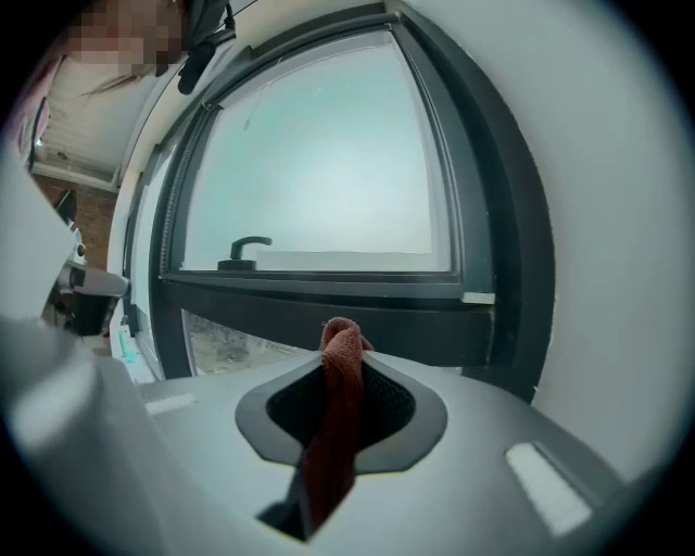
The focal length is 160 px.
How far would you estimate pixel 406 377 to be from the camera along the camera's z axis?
64 mm

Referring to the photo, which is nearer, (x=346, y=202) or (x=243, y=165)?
(x=346, y=202)

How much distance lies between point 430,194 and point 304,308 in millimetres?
254

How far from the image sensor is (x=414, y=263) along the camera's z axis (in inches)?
9.26

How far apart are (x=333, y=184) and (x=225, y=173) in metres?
0.398

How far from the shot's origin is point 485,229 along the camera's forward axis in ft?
0.436

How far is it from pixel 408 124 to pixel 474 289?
31.7 cm

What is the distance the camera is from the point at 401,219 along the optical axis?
0.805 feet

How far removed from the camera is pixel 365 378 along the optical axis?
82 mm

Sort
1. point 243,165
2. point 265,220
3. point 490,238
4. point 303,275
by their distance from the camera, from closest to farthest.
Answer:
point 490,238, point 303,275, point 265,220, point 243,165

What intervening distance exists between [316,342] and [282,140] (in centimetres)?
45.0

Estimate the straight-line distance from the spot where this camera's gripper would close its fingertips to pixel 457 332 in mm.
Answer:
138

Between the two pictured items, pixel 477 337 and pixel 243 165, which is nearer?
pixel 477 337

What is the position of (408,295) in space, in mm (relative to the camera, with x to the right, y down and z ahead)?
(65, 24, 163)

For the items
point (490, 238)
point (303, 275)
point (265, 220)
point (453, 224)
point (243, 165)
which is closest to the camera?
point (490, 238)

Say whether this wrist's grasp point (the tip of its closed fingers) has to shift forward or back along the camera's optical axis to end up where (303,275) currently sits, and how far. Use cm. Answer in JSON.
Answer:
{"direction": "forward", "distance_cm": 11.5}

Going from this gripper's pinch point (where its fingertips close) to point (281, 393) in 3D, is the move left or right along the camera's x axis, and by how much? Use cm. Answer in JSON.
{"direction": "left", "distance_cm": 1.8}

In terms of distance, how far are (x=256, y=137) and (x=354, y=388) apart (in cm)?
59.5

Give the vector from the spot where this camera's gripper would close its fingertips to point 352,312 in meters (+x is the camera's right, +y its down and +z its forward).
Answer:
(0.014, -0.006, 0.084)

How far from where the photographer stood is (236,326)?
0.256m

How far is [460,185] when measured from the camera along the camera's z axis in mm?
141

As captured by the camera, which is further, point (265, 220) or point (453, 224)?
point (265, 220)

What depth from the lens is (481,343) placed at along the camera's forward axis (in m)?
0.144

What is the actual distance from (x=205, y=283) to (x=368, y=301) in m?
0.315

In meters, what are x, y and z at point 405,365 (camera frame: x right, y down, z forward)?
(0.030, 0.048, 0.075)

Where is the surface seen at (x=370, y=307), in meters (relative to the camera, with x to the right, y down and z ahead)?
(0.028, 0.040, 0.185)

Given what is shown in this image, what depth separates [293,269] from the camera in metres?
0.298
